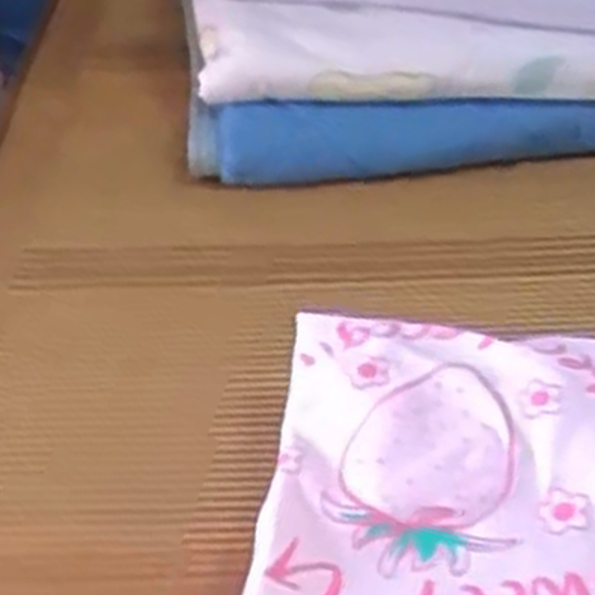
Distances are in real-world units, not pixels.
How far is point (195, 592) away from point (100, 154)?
0.436 meters

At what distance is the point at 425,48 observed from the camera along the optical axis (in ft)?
2.586

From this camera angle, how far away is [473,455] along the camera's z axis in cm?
53.9

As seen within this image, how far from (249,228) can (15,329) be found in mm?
171

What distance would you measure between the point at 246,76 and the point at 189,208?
10.1 cm

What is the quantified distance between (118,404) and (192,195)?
209mm

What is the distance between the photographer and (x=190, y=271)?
749mm

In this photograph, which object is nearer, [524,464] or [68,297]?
[524,464]

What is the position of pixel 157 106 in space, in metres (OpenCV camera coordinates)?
(-0.109, -0.150, 0.938)

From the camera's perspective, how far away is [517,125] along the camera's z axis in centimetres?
81.4

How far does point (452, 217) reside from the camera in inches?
30.79

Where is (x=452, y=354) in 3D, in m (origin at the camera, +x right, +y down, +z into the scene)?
(0.075, 0.027, 0.570)

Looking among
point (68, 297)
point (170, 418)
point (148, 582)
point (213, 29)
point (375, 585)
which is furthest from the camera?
point (213, 29)

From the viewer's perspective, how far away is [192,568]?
57.8cm

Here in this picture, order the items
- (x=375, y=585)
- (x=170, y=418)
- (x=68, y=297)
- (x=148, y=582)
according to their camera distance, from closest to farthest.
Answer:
(x=375, y=585) < (x=148, y=582) < (x=170, y=418) < (x=68, y=297)

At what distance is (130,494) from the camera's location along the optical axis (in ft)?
2.029

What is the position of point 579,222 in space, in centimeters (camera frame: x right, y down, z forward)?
(18.7, -5.0, 78.4)

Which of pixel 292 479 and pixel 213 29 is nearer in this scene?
pixel 292 479

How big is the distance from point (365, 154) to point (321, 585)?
0.393m

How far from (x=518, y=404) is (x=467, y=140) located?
0.313 metres

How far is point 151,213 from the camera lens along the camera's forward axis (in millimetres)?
832

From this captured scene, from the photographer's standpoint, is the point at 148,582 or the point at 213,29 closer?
the point at 148,582

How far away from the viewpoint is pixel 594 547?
0.512 meters
